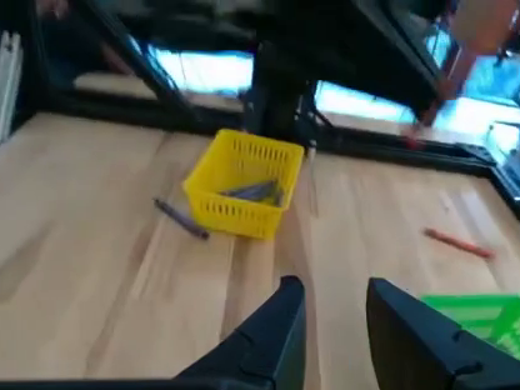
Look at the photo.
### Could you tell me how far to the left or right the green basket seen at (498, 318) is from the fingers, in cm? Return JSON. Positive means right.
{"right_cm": 17.4}

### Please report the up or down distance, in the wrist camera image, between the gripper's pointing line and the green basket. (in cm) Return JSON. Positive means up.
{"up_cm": -16.3}

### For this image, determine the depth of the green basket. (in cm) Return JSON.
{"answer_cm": 38.5}

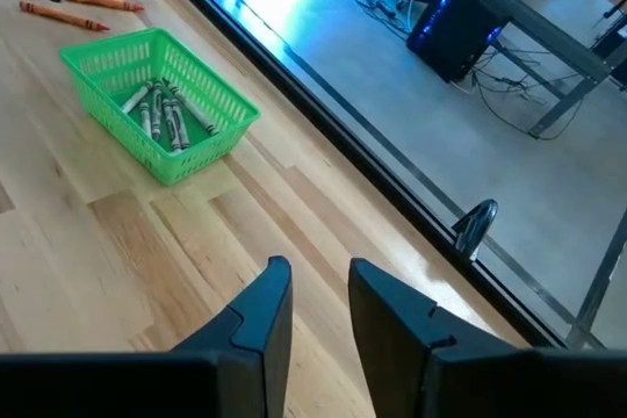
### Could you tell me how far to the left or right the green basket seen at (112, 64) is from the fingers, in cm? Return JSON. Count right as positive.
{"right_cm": -18.6}

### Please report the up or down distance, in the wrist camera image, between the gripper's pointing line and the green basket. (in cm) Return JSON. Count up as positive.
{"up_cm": 5.9}

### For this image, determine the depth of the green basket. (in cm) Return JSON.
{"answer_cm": 36.7}

